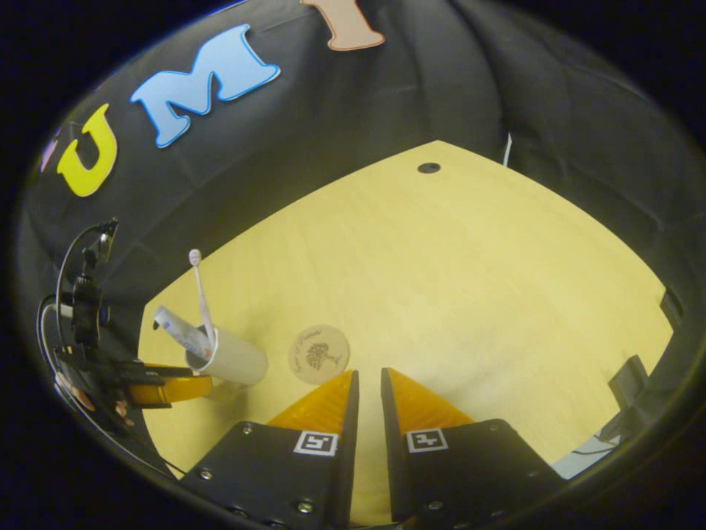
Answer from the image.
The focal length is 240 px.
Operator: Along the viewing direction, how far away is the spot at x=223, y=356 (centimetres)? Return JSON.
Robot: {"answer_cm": 23.4}
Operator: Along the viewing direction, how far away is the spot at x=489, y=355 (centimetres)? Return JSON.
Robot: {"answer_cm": 21.6}
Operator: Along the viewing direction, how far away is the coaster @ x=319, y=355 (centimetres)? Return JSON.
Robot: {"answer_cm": 29.2}
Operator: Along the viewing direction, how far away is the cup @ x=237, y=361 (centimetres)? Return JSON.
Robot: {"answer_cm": 25.4}
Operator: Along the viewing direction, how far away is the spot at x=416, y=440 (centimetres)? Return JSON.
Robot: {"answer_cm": 6.1}
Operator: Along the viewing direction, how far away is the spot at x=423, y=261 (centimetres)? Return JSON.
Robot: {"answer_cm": 33.8}
